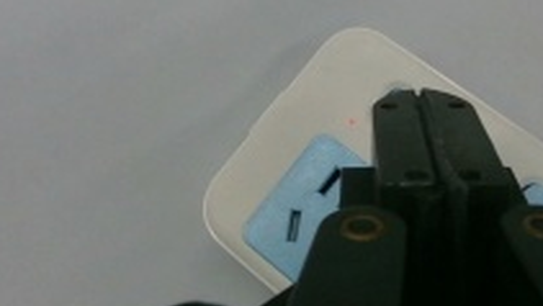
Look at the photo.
What's the depth to the white power strip at (304, 127)? Give it in cm.
15.1 cm
From where this photo was taken, how far away is the surface at (21, 222)? Give it in cm.
19.9 cm
The surface at (428, 47) — depth? Give it in cm.
17.6 cm
Which lies at the greater depth: the surface at (521, 299) or the surface at (479, 19)?
The surface at (479, 19)
The surface at (240, 222) or the surface at (358, 279): which one is nearer the camera?
The surface at (358, 279)
How far off is the surface at (456, 81) from whoever took this picture? Give it in cm.
17.2 cm
